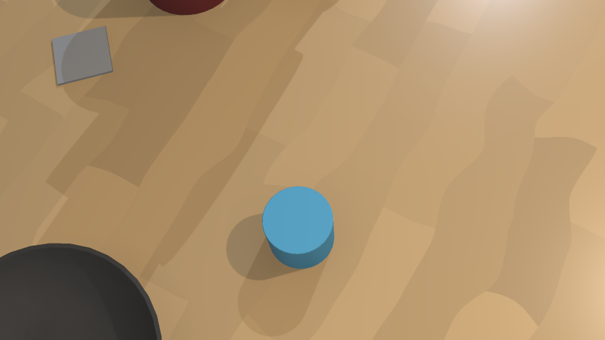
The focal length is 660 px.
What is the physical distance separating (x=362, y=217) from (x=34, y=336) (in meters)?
0.249

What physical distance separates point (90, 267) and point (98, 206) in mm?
63

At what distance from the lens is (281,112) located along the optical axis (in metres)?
0.524

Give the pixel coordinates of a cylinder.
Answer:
[299,227]

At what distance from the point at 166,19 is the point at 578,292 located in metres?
0.392

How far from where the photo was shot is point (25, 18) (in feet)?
1.890

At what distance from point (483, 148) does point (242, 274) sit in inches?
8.09

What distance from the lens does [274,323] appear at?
460 mm

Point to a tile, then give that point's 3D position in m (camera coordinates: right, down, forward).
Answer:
(82, 55), at (-0.186, -0.097, 0.554)

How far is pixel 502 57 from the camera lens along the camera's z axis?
530 millimetres

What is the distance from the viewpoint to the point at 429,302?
1.505 ft

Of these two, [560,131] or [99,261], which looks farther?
[560,131]

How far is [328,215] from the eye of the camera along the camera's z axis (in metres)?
0.445

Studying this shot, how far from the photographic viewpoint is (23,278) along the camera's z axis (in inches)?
18.04

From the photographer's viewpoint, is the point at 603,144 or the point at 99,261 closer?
the point at 99,261

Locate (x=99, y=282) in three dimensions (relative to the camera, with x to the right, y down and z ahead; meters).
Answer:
(-0.142, 0.079, 0.459)

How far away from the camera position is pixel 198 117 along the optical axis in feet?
1.730

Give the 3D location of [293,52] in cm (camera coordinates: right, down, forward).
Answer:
(-0.8, -9.7, 54.5)

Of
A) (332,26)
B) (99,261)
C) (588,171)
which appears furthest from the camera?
(332,26)
